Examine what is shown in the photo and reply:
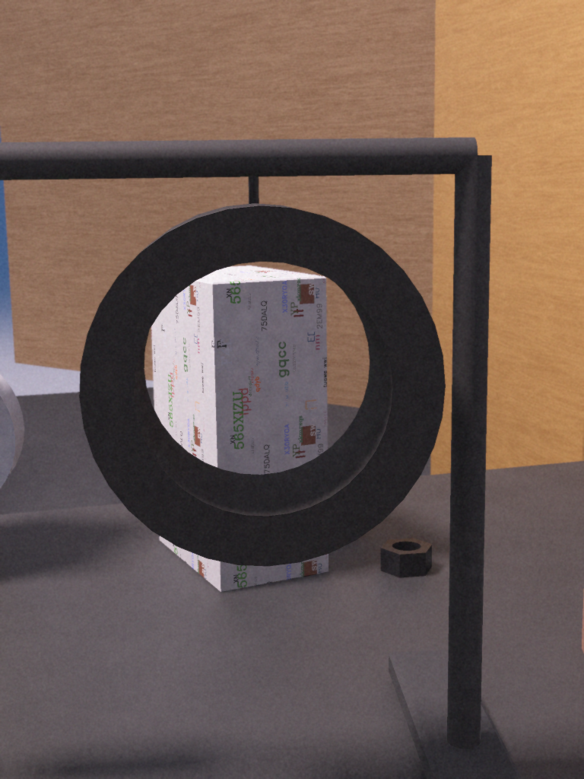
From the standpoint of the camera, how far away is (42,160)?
342 millimetres

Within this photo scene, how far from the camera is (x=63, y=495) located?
3.348 metres

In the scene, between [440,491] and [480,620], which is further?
[440,491]

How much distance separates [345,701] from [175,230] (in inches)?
9.22

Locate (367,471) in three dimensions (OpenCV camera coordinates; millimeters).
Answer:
(23, 24, 324)

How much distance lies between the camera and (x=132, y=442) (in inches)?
12.49

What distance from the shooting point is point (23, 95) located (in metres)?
5.565

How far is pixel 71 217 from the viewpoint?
18.010ft

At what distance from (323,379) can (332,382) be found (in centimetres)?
409.8

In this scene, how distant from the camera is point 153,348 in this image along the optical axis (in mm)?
635

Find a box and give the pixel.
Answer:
(245, 386)

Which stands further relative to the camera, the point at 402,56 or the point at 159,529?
the point at 402,56

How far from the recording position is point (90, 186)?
537.7 cm

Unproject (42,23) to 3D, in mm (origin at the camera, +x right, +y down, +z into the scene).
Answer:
(-1243, -1824, 5397)

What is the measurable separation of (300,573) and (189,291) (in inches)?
6.52

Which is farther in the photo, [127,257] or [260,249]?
[127,257]

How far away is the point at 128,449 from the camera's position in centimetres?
31.8

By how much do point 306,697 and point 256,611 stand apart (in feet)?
0.321
